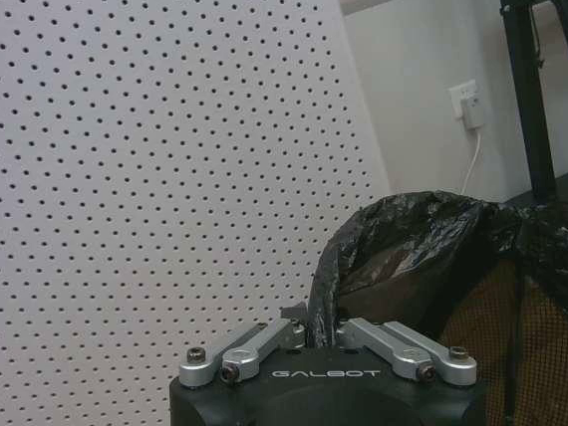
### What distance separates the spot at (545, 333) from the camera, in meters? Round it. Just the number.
0.27

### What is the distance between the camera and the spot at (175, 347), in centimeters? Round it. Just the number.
46

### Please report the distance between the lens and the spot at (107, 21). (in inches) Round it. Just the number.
15

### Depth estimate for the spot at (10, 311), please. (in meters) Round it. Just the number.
0.41

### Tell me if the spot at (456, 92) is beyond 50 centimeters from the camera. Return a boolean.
True

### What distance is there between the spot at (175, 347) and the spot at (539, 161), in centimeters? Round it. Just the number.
101

